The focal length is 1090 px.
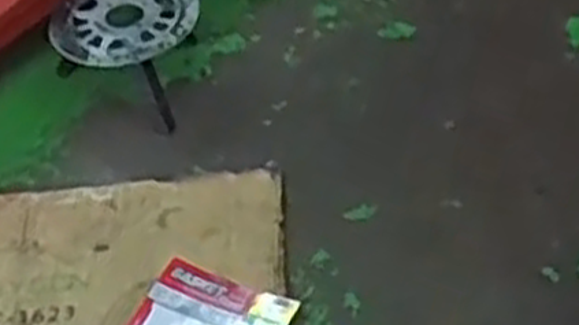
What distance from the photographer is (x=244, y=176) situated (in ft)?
5.061

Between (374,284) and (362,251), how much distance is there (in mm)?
63

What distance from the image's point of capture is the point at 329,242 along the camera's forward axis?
145.6 cm

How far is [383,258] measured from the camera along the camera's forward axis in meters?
1.420

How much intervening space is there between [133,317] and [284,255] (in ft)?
0.695

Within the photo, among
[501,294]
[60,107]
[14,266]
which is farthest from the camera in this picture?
[60,107]

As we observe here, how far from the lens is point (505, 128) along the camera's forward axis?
1640 mm

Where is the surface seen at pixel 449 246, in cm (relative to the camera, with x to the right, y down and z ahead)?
(22.0, 11.5, 147.8)

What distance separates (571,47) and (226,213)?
589 millimetres

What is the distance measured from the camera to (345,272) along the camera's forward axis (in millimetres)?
1416

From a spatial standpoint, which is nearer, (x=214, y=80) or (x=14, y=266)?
(x=14, y=266)

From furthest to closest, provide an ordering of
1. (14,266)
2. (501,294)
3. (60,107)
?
(60,107), (14,266), (501,294)

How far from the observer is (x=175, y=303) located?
1410mm

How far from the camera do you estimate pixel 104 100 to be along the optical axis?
166.8cm

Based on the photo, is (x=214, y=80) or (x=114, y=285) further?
(x=214, y=80)

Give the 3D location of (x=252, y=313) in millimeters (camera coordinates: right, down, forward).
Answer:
(-48, 194, 1398)

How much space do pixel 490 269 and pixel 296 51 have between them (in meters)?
0.514

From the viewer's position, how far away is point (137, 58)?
158.7 cm

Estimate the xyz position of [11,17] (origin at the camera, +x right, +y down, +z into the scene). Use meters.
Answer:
(-0.404, -0.211, 1.635)

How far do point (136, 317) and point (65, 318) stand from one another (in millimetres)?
90

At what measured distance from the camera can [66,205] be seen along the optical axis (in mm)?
1567

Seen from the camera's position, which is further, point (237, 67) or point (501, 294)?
point (237, 67)

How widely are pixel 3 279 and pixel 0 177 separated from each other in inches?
8.45
